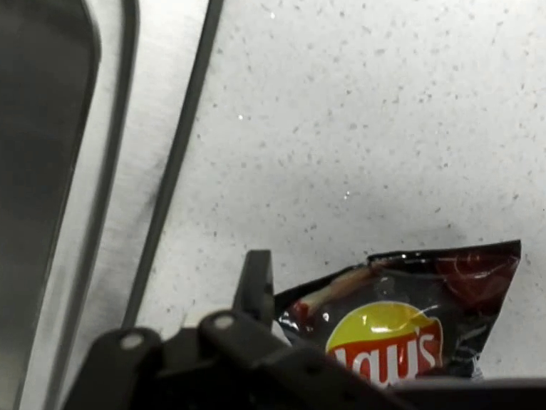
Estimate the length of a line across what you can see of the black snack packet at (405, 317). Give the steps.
True span ≈ 10.1 cm
Endpoints: (283, 329), (500, 308)
Span in pixels = √((500 − 283)² + (329 − 308)²) = 218 px
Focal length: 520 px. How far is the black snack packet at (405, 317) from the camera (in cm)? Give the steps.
Depth = focal length × true span ÷ span in pixels = 520 × 10.1 ÷ 218 = 24.1 cm
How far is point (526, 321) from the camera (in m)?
0.292
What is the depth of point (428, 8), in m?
0.241
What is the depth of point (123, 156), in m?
0.256
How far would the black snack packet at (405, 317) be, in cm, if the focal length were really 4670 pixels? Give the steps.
Depth = focal length × true span ÷ span in pixels = 4670 × 10.1 ÷ 218 = 216.4 cm
